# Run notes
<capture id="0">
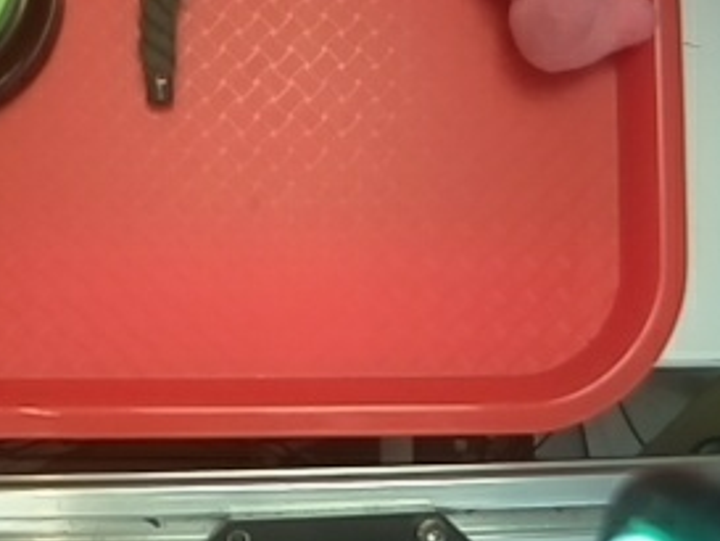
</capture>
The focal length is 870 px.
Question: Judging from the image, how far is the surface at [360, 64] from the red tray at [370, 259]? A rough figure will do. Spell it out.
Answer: seven centimetres

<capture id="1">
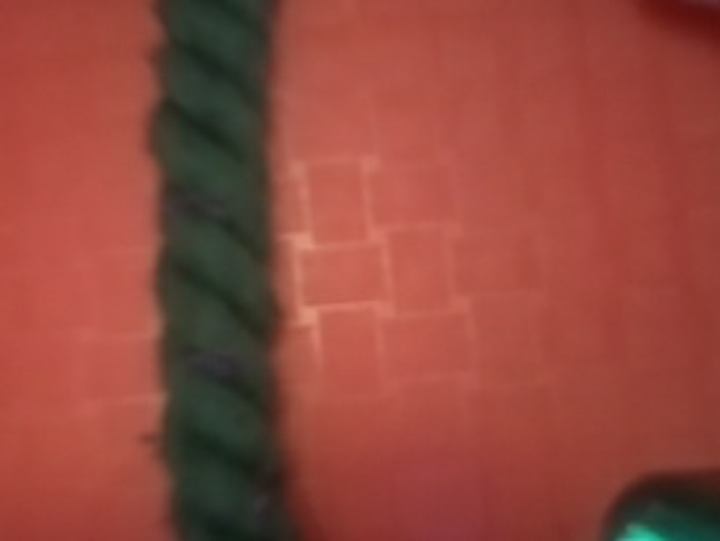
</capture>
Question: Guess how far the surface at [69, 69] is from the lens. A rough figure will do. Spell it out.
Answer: ten centimetres

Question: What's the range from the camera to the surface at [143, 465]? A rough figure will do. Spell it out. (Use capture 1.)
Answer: nine centimetres

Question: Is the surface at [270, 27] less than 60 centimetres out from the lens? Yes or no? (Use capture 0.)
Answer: yes

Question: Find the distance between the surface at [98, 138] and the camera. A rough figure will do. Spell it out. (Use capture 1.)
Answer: ten centimetres

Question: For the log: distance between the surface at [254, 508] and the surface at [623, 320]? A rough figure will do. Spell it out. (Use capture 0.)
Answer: fourteen centimetres

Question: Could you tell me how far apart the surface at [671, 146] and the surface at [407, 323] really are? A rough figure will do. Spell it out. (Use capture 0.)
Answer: eleven centimetres

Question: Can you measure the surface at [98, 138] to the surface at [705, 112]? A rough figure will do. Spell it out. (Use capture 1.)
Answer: seven centimetres

